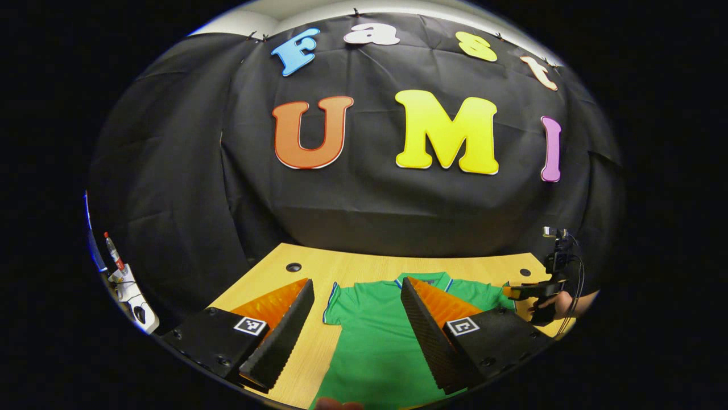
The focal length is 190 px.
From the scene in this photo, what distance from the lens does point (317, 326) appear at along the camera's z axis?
31.1cm

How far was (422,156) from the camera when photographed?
0.507 metres

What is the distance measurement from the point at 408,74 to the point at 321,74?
316 mm

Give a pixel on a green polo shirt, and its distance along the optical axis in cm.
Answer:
[376, 335], 28.7 cm

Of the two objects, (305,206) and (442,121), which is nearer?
(442,121)

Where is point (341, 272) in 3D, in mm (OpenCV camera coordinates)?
(-64, 226, 524)

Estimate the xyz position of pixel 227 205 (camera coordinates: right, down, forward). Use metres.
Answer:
(-0.556, -0.010, 0.599)

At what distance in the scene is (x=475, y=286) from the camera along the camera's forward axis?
40.1cm

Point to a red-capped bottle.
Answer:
(114,253)

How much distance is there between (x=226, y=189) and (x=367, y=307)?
709 millimetres

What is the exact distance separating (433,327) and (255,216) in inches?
30.53

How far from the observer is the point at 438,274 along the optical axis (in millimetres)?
488

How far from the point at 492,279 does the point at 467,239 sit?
0.623 ft

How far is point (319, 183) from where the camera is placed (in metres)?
0.591

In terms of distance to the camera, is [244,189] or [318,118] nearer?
[318,118]

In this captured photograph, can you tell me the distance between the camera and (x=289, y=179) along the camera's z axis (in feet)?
1.971

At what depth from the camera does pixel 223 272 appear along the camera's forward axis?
56.6 cm

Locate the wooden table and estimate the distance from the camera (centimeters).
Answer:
(352,268), 54.6 centimeters

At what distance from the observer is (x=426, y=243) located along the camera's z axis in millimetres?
588
